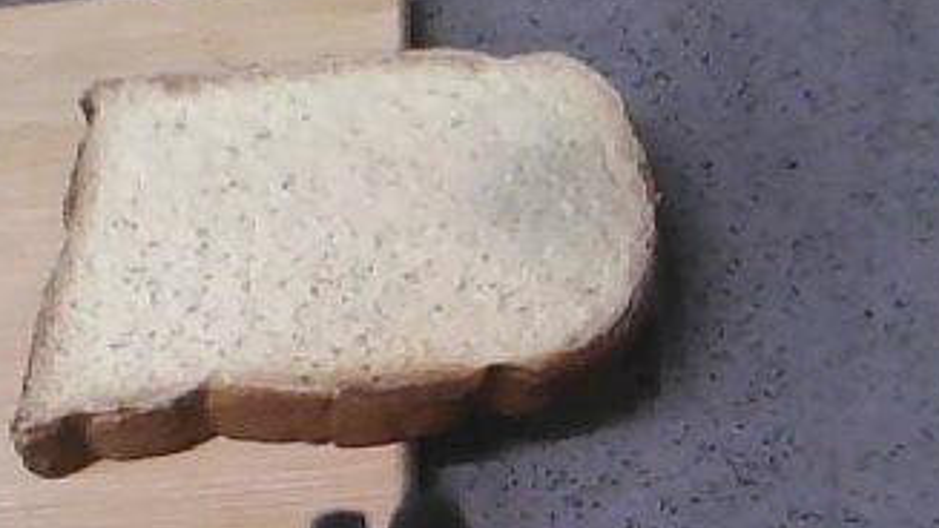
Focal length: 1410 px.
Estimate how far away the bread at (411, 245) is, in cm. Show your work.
True span ≈ 13.6 cm
Edge pixels: (50, 280), (653, 223)
Apparent span = √((653 - 50)² + (280 - 223)²) = 606 px
Distance = focal length · true span / apparent span = 1410 · 13.6 / 606 = 31.6 cm
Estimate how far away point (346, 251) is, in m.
0.316
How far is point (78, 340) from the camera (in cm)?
30.9
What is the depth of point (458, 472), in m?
0.311
